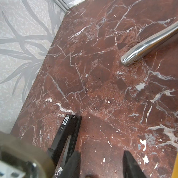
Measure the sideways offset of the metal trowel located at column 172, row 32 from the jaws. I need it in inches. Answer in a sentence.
For the fingers to line up with the metal trowel located at column 172, row 32, the hand should shift 5.4 in right.
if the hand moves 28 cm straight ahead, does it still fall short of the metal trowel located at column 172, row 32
No
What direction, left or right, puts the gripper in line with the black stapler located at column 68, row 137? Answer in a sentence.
The black stapler located at column 68, row 137 is positioned to the gripper's left.
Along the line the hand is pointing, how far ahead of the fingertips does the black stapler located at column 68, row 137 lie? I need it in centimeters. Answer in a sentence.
The along-axis distance from the fingertips to the black stapler located at column 68, row 137 works out to 14.8 cm.
